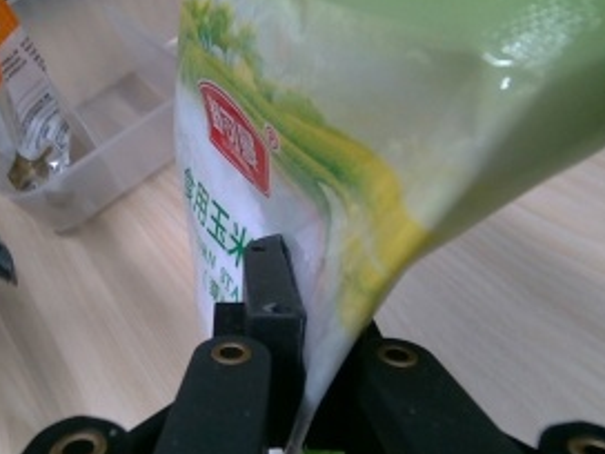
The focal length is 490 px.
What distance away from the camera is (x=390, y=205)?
0.07 meters

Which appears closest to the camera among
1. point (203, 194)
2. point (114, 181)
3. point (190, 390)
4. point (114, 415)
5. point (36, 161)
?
point (190, 390)

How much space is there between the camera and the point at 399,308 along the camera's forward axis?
9.97 inches

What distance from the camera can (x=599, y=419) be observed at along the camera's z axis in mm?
214

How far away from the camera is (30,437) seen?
9.23 inches

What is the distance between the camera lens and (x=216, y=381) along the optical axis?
6.3cm

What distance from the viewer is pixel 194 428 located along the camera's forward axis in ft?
0.18

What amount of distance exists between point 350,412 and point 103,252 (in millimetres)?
264

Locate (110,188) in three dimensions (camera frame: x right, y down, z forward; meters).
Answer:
(-0.126, -0.026, 0.305)

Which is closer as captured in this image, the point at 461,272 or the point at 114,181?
the point at 461,272

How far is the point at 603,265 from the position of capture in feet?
0.83

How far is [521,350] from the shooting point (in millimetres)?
234

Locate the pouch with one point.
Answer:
(323, 116)

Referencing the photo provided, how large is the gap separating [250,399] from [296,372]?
0.066 ft

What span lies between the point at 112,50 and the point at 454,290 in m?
0.32

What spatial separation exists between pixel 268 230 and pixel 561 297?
18.8cm

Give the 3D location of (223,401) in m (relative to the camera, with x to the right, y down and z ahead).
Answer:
(-0.010, 0.022, 0.059)

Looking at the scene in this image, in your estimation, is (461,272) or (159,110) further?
(159,110)
